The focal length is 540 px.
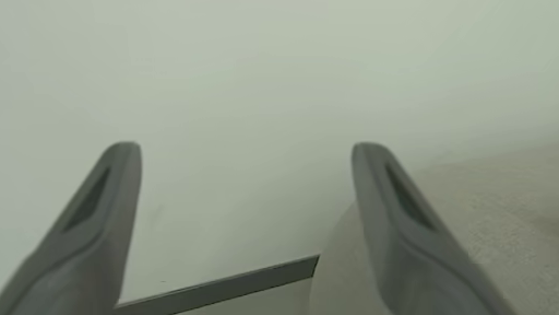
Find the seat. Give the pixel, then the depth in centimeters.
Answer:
[500, 218], 58.7 centimeters

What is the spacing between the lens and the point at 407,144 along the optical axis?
1017mm

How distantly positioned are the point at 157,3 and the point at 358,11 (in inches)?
12.77

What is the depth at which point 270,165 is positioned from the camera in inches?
35.00

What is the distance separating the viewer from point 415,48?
924 mm

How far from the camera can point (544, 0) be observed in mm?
1016

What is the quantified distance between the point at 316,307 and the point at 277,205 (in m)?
0.24

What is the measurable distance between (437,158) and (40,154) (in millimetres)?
736

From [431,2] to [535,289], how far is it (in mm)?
548

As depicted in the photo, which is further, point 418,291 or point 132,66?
point 132,66

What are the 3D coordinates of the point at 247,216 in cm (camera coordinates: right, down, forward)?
(-5.4, 9.9, 91.2)

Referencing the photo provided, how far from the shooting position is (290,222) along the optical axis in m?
0.97

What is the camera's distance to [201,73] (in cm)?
75.8

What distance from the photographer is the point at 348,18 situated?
0.83 metres

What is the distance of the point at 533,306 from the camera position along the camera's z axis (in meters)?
0.49

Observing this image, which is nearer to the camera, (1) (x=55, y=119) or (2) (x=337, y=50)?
(1) (x=55, y=119)

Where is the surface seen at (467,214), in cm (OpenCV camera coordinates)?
(20.8, 6.3, 59.8)
